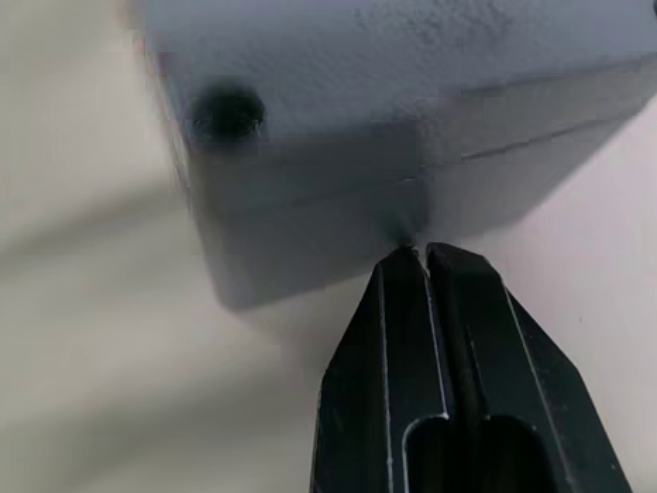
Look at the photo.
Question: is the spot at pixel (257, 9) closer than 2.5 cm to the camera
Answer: no

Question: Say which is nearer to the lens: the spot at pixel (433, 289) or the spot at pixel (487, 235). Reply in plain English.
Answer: In the comparison between the spot at pixel (433, 289) and the spot at pixel (487, 235), the closer to the camera is the spot at pixel (433, 289).

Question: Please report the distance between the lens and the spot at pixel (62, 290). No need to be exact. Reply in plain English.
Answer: From the viewpoint of this photo, the spot at pixel (62, 290) is 10 cm away.

